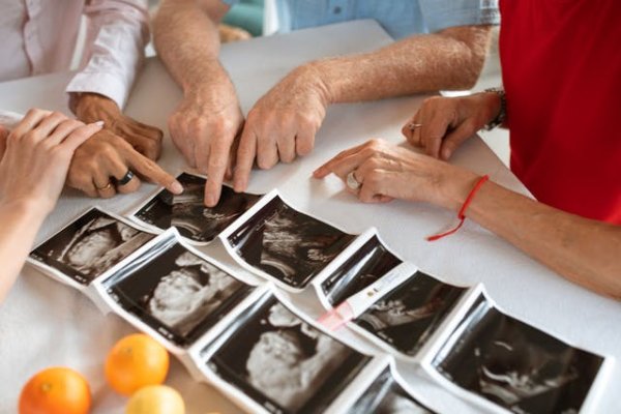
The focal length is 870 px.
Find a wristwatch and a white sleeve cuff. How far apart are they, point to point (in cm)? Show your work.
Wristwatch: at (500, 112), depth: about 102.2 cm
White sleeve cuff: at (100, 86), depth: about 102.0 cm
Gap across the image: about 47.2 cm
Depth gap = 102.2 - 102.0 = 0.2 cm
Distance = sqrt(gap across the image^2 + depth gap^2) = sqrt(47.2^2 + 0.2^2) = 47.2 cm
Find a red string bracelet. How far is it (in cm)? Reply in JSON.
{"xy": [462, 209], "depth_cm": 86.7}
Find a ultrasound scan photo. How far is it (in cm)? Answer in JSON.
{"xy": [179, 294], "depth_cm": 79.2}
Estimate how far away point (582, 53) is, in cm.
90.0
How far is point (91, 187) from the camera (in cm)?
90.5
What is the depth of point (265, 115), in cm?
95.2
